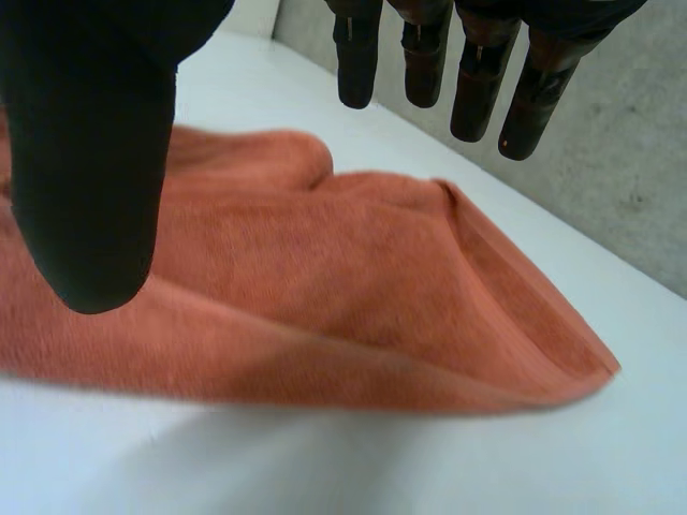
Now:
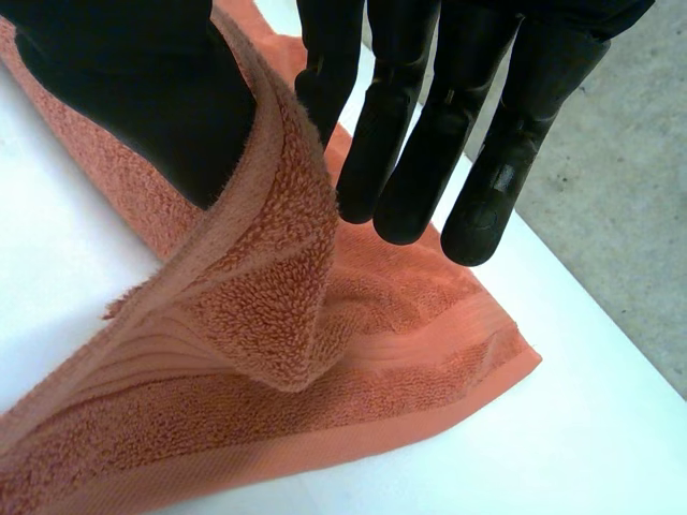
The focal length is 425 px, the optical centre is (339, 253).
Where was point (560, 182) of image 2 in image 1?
[636, 203]
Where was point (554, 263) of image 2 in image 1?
[653, 286]
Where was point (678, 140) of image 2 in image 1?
out of view
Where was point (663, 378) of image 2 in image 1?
out of view
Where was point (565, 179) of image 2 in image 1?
[640, 199]
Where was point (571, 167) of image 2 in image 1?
[643, 186]
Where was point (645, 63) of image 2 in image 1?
out of view
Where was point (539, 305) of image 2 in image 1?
[652, 336]
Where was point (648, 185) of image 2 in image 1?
out of view
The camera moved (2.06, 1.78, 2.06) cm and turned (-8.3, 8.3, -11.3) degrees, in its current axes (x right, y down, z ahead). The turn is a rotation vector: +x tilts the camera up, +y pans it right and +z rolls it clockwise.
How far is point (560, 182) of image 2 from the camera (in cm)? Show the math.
In image 1: (636, 203)
Lens distortion: small
Corrected for the turn = (636, 203) rotated by (8.3, -8.3, 11.3) degrees = (566, 197)
Parallax in y = 197 - 182 = 15 px
Pixels from centre = 197 - 253 = -56 px
Depth = (focal length * move down - pixels from centre * move ahead) / parallax = (425 * 1.78 - (-56) * 2.06) / 15 = (756.5 - (-115.36)) / 15 = 871.86 / 15 = 58.1 cm
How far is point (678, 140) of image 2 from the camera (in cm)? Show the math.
In image 1: out of view, so can't triangulate
Estimated depth ~ 50.3 cm
